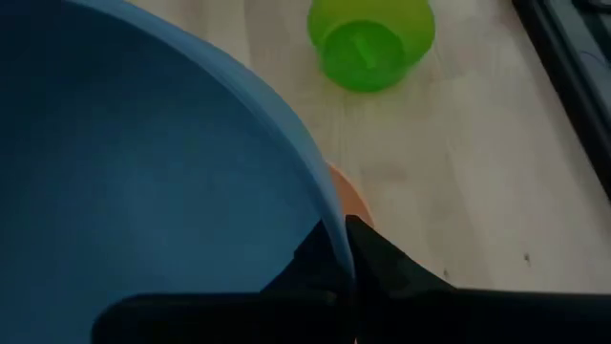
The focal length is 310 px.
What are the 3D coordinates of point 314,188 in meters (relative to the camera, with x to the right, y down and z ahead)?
(0.002, 0.004, 0.076)

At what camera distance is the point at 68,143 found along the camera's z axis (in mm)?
129

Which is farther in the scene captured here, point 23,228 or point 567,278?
point 567,278

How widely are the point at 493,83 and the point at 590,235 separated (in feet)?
0.546

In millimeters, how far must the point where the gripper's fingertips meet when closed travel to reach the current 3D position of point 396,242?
183

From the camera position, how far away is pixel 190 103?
0.115m

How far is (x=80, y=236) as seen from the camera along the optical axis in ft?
0.454

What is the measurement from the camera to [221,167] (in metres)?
0.124

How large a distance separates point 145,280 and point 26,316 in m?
0.051

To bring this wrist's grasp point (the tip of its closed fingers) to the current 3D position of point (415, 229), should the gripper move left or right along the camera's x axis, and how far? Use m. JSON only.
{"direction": "right", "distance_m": 0.086}

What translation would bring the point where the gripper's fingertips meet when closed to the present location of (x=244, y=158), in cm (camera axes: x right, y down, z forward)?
(-3.5, -2.4, 1.0)

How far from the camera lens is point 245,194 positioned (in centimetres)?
12.5

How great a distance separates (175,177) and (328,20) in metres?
0.253

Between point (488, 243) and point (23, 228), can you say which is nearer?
point (23, 228)

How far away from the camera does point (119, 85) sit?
0.116 meters

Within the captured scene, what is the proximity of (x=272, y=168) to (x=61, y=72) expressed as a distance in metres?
0.086

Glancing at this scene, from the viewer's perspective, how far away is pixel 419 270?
0.066 metres

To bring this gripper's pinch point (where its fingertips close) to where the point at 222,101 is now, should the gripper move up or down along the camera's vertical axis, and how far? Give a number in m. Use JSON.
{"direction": "up", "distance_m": 0.044}

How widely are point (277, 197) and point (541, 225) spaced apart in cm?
27.2

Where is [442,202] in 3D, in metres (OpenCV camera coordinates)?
(0.123, 0.026, 0.284)

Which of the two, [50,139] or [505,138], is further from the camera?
[505,138]

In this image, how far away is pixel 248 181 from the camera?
0.402 feet

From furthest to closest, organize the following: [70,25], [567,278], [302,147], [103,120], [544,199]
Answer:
[544,199] → [567,278] → [103,120] → [70,25] → [302,147]

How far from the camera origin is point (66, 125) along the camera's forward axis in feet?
0.411

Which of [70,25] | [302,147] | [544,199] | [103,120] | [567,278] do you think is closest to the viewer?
[302,147]

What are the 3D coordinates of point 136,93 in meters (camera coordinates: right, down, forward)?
(-0.065, -0.031, 0.117)

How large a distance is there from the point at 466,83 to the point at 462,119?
0.044 meters
